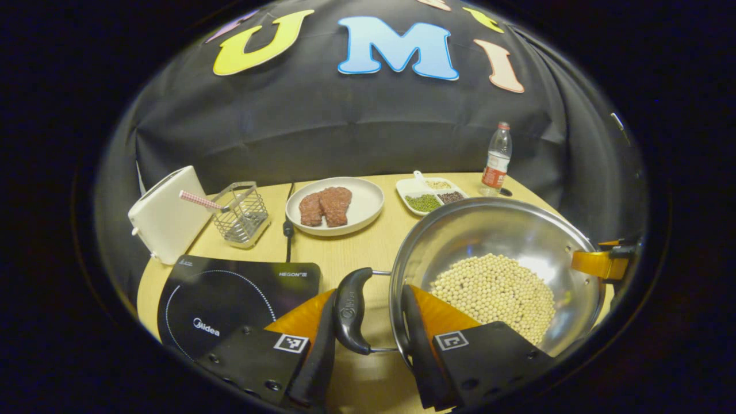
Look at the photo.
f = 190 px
The surface at (x=229, y=269) is how far from the camera? (Unit: cm) -> Judging by eye, the surface at (x=229, y=269) is 17.0 centimetres from the camera.
Depth of the bottle at (x=496, y=159) from the viewer? (Unit: cm) -> The bottle at (x=496, y=159) appears at a camera distance of 35.7 centimetres.
The plate at (x=362, y=204) is how far from the camera? (Unit: cm) -> Seen from the camera, the plate at (x=362, y=204) lies at a depth of 41.2 centimetres.
What's the depth of the surface at (x=387, y=116) in this frame? (Unit: cm) -> The distance between the lens and the surface at (x=387, y=116) is 43.7 centimetres.
In terms of distance from the camera, does the pot at (x=494, y=230) exceed the divided dish at (x=422, y=189)? -> No
Estimate depth: the surface at (x=383, y=134). (Unit: cm) -> The surface at (x=383, y=134) sits 46.5 centimetres from the camera.
whats closer to the camera the surface at (x=512, y=211) or the surface at (x=426, y=167) -> Between the surface at (x=426, y=167) and the surface at (x=512, y=211), the nearer to the camera turns out to be the surface at (x=512, y=211).
From the camera, how far is the surface at (x=452, y=164)? (Unit: cm) -> Seen from the camera, the surface at (x=452, y=164) lies at a depth of 53.7 centimetres.
